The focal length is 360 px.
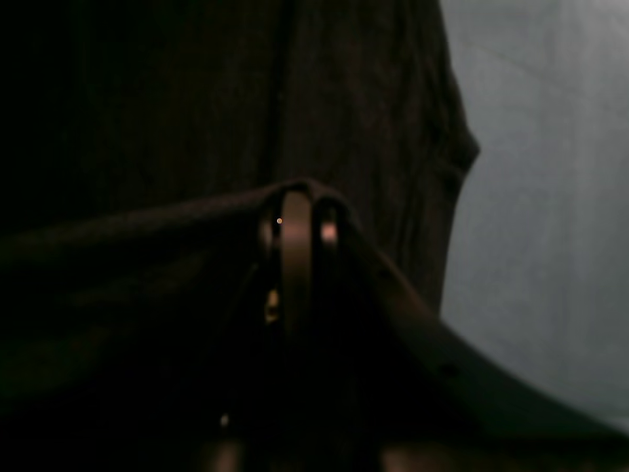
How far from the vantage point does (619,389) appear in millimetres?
185

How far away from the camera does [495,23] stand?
20.9 centimetres

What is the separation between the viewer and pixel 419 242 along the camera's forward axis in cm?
19.0

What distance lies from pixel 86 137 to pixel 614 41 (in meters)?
0.306

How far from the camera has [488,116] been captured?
201 millimetres

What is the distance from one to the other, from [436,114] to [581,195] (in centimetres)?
9.0

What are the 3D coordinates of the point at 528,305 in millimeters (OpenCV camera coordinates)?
(111, 36, 188)

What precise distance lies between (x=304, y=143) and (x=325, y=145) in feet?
0.039

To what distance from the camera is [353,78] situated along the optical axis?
0.661ft

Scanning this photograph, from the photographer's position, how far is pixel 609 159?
20.1 centimetres

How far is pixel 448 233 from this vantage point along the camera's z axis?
191mm

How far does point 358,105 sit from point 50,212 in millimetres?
174

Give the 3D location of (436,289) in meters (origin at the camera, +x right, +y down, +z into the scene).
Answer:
(0.063, 0.028, 0.187)

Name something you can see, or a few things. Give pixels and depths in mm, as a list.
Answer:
- shirt [149, 130]: 195 mm

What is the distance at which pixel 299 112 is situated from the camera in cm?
19.8
